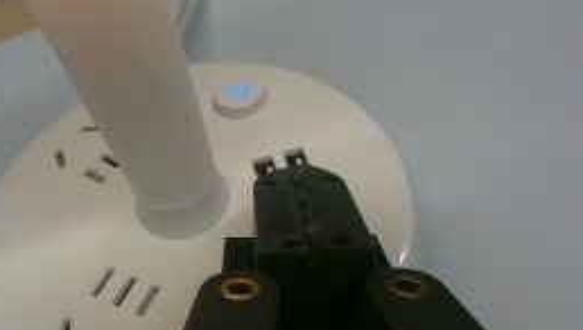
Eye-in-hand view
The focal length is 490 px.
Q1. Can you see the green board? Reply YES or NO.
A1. NO

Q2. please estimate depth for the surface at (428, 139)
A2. approximately 17.3 centimeters

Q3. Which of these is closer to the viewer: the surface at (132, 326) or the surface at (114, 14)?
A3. the surface at (114, 14)

